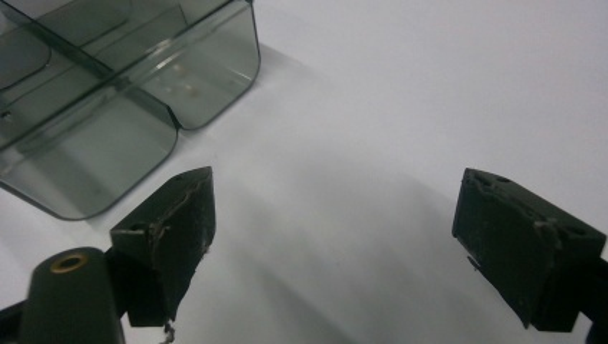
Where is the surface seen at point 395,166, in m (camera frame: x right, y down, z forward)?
(0.043, -0.002, 0.147)

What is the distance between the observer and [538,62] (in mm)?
186

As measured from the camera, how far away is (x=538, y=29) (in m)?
0.204

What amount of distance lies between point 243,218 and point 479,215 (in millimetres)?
90

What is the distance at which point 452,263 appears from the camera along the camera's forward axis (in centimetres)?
12.1

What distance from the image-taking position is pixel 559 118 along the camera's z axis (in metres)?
0.161

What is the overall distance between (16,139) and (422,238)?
0.147 meters

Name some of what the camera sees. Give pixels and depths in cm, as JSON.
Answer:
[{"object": "tray", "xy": [106, 86], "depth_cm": 11.3}]

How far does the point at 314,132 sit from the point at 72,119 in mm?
100

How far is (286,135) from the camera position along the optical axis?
15.9 centimetres

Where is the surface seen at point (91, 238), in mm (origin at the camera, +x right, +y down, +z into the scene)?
(-89, 28, 130)

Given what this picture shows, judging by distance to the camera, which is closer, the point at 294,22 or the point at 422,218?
the point at 422,218

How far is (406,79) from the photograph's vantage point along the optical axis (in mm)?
180

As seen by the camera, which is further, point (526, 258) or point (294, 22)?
point (294, 22)

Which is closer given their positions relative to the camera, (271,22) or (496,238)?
(496,238)

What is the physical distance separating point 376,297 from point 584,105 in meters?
0.157

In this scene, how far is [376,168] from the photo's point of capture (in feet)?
0.480

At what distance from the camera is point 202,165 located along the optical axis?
150 mm
